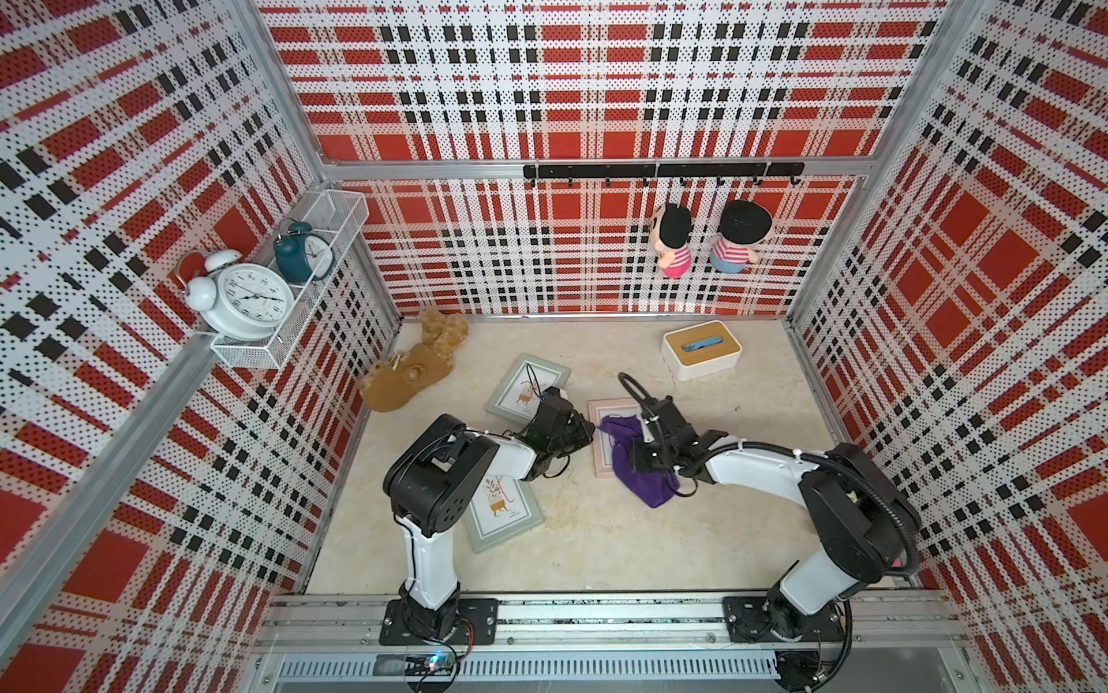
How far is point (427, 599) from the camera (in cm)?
61.7
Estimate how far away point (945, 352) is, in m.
0.77
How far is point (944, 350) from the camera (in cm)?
77.2
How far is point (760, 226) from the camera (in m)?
0.95
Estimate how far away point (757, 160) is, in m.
0.92
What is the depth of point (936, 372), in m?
0.79
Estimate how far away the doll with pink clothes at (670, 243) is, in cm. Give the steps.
Edges: (670, 207), (670, 279)
Real span ~ 16.7 cm
Span in pixels = 279 - 207 = 72 px
Focal length ~ 420 px
Depth = focal length * real span / span in pixels = 420 * 16.7 / 72 = 97.4 cm
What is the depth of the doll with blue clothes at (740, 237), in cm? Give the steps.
Edges: (730, 273), (751, 201)
Real span ~ 17.0 cm
Span in pixels = sqrt((751 - 730)**2 + (273 - 201)**2) = 75 px
Depth = focal length * real span / span in pixels = 420 * 17.0 / 75 = 95.2 cm
